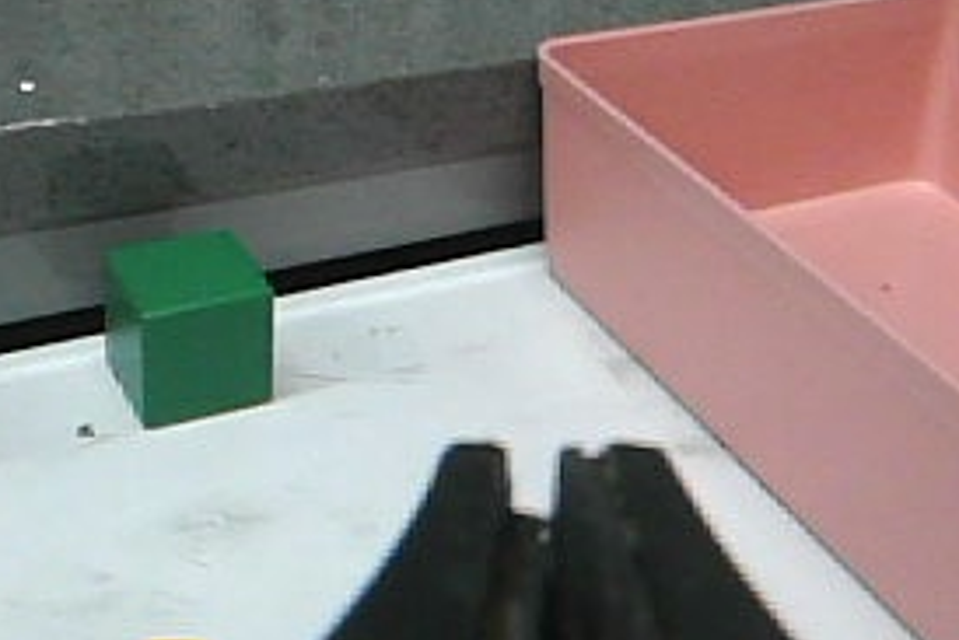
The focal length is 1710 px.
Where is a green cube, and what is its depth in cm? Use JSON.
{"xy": [187, 299], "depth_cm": 60.1}
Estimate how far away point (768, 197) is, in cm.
79.3
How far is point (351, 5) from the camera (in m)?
0.734
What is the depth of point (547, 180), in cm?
70.8
